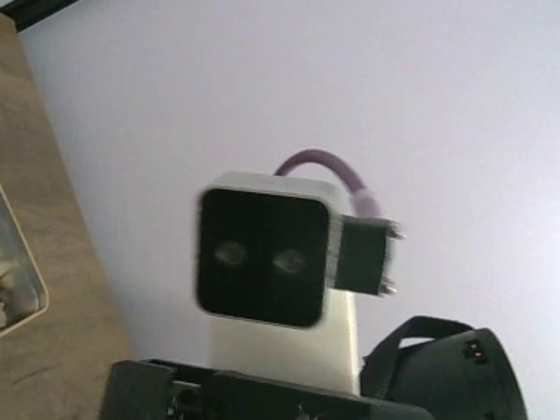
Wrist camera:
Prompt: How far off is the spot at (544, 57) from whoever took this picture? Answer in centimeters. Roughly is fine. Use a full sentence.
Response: Measured from the camera, the spot at (544, 57) is 73 centimeters away.

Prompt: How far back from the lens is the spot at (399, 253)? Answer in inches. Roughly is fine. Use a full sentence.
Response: Along the camera's viewing axis, the spot at (399, 253) is 29 inches out.

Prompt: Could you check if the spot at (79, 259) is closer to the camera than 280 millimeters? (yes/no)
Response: no

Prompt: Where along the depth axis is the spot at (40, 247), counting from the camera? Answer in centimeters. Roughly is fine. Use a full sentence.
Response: The spot at (40, 247) appears at a camera distance of 62 centimeters.

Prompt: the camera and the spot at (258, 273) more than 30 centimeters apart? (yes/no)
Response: no

